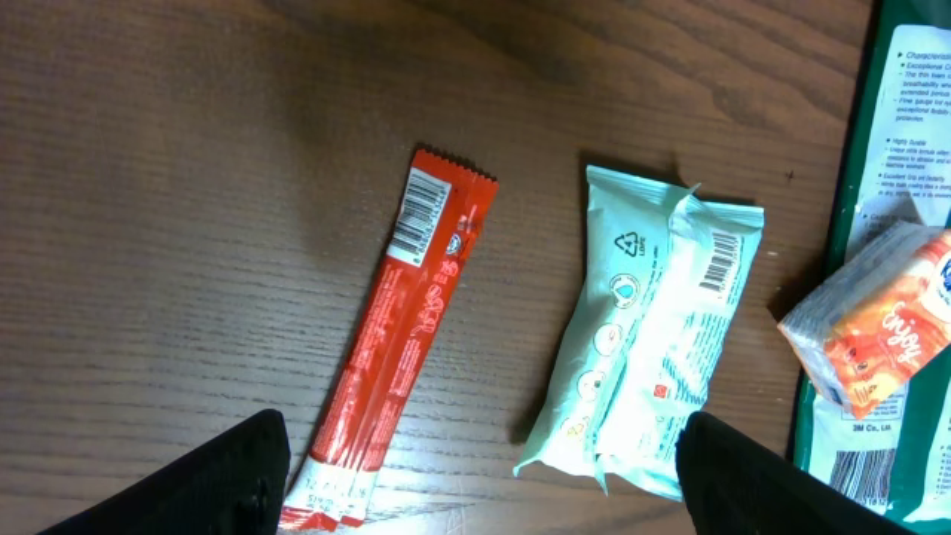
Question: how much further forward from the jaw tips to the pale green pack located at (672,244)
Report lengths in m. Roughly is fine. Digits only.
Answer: 0.10

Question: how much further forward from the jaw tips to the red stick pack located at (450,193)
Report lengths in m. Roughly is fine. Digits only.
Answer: 0.10

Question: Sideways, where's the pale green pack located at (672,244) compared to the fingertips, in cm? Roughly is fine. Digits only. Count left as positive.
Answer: -7

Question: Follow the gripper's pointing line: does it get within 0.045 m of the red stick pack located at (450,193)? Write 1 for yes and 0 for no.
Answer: 1

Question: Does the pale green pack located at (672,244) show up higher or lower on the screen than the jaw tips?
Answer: higher

